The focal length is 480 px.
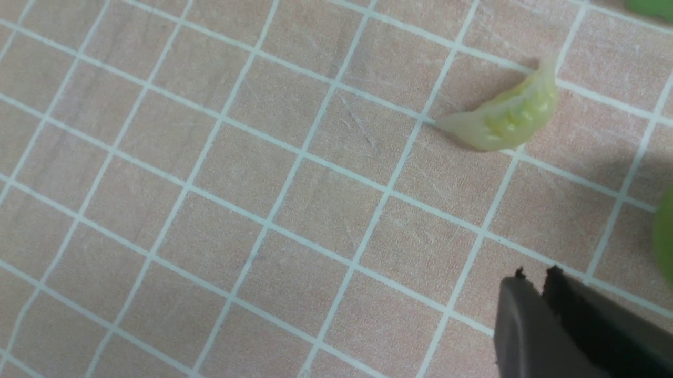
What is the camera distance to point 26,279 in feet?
0.851

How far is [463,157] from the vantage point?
0.232 metres

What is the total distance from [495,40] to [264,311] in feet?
0.582

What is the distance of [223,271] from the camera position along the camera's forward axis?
9.53 inches

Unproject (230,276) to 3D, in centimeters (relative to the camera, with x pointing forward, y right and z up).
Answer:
(24.1, -5.8, -4.0)

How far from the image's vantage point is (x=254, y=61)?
259mm

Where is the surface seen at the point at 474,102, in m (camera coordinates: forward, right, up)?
(0.237, 0.063, 0.048)

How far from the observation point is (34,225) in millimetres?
264

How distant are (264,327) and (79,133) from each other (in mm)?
152

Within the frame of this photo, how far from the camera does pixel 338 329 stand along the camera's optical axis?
0.228 meters

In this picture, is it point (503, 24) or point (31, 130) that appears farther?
point (31, 130)

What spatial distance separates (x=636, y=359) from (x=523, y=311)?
2.0 centimetres

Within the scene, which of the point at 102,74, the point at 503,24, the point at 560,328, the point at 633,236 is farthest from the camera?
the point at 102,74

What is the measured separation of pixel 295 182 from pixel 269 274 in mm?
48

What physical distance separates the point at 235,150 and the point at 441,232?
0.115 metres

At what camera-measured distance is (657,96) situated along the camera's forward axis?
223mm

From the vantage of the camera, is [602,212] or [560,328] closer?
[560,328]

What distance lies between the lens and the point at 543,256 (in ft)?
0.717

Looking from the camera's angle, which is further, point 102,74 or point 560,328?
point 102,74

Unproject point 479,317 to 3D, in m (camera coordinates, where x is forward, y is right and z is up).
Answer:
(0.218, 0.061, -0.055)

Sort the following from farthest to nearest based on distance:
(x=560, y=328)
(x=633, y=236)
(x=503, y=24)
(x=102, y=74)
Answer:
(x=102, y=74), (x=503, y=24), (x=633, y=236), (x=560, y=328)

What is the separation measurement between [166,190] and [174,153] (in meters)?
0.021

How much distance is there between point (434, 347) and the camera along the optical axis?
0.719 feet
